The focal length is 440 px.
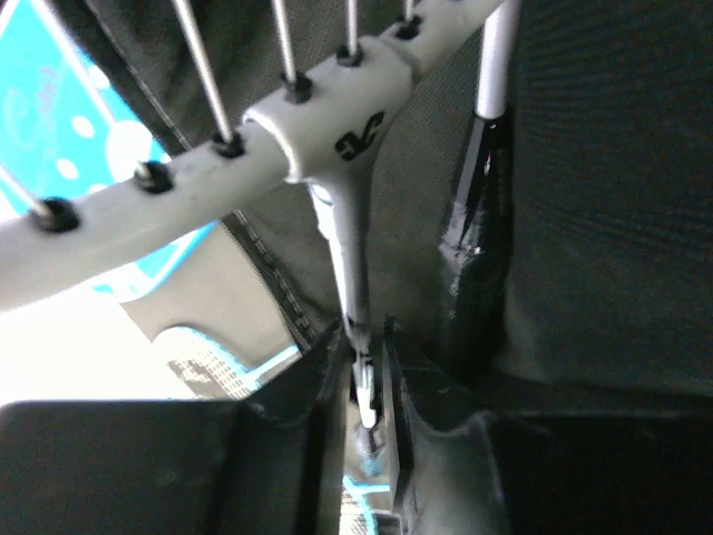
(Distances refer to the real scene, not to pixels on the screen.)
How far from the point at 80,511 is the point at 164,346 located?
1.818 ft

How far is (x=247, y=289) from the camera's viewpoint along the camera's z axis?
0.39 m

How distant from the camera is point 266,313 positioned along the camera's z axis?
15.63 inches

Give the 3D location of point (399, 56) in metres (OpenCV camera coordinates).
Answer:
(0.007, -0.041, 0.084)

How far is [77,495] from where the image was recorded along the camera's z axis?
0.099 ft

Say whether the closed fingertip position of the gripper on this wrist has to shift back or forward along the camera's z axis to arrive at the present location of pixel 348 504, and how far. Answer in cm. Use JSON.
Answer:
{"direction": "forward", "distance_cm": 37.2}

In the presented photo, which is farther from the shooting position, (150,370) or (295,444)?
(150,370)

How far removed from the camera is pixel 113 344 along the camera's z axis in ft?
1.88

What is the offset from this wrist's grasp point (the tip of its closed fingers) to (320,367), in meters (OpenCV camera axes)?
(-0.010, 0.003, -0.053)

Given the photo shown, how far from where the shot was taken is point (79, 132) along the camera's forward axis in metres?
0.37

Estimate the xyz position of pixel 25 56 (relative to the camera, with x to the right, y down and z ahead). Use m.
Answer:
(-0.269, -0.169, 0.344)

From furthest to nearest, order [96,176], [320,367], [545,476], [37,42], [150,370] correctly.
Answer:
[150,370], [96,176], [37,42], [320,367], [545,476]

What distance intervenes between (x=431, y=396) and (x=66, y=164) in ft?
1.49

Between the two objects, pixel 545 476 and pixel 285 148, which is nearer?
pixel 545 476

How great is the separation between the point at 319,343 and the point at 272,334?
30.9 cm

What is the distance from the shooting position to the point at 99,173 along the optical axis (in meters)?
0.39

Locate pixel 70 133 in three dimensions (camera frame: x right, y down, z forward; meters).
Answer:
(-0.255, -0.118, 0.377)

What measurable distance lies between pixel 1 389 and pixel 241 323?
0.993 feet

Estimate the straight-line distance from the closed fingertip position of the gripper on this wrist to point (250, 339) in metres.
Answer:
0.31

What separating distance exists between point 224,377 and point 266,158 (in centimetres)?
45.1

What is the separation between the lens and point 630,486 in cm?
3.0

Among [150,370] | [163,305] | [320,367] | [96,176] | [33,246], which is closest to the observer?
[33,246]

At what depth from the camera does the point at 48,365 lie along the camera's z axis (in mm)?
519

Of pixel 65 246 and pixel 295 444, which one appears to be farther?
pixel 65 246

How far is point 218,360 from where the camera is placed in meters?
0.47

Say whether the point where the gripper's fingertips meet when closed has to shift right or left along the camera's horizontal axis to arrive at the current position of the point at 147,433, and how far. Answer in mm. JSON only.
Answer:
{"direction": "left", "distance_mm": 17}

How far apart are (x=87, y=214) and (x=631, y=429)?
0.254ft
